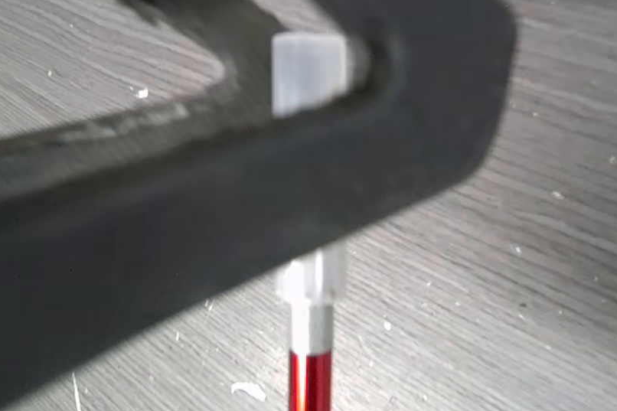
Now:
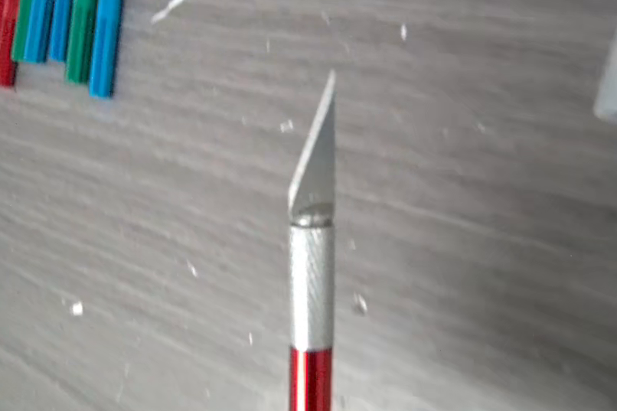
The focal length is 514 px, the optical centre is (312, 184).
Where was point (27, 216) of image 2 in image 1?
[108, 19]
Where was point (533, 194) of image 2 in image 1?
out of view
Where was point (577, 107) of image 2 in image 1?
out of view
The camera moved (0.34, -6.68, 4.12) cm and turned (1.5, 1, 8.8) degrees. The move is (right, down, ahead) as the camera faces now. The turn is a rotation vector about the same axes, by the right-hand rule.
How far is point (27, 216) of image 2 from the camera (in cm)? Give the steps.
Match in image 1: (108, 19)
Lens distortion: small, but non-square pixels can throw off triangulation
Depth by eye: about 21.9 cm
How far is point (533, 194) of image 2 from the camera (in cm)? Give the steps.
Match in image 1: out of view, so can't triangulate
Depth by eye: about 12.4 cm
